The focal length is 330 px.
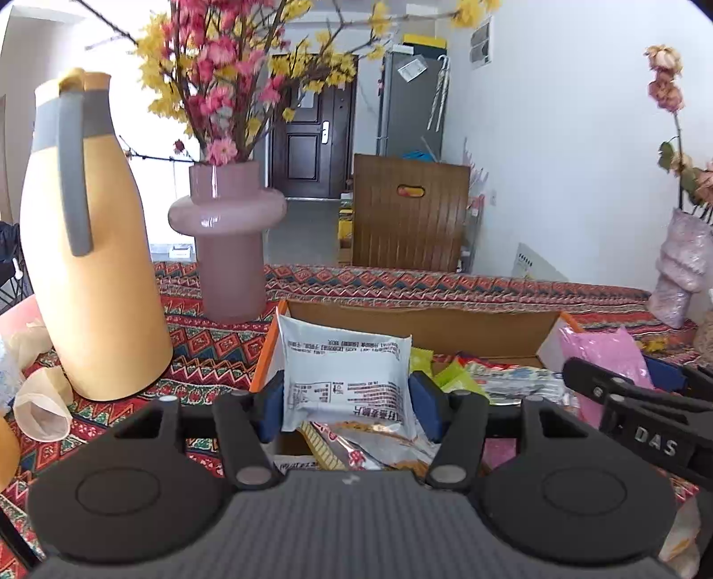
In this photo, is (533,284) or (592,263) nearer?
(533,284)

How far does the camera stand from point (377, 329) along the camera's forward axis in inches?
13.93

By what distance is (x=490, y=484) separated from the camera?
0.05 metres

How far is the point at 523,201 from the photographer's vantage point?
1.42 m

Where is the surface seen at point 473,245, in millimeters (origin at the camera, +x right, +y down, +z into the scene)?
(786, -338, 2067)

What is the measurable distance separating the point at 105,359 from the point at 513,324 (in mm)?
433

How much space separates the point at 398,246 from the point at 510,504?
3.692 feet

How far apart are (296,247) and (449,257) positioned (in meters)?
1.95

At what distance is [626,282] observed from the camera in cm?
76.6

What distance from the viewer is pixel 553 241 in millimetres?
1185

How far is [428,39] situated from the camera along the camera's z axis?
235.8 cm

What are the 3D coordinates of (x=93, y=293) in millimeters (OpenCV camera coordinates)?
(-221, -3, 221)

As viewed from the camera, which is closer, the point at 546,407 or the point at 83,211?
the point at 546,407

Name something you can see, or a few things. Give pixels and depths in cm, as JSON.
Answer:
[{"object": "white packet", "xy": [345, 374], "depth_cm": 14.9}, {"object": "open cardboard box", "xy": [424, 319], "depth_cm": 34.8}]

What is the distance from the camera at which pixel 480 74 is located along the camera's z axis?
5.753ft

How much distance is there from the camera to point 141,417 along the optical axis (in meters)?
0.07

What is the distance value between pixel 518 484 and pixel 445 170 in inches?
44.46

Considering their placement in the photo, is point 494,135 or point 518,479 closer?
point 518,479
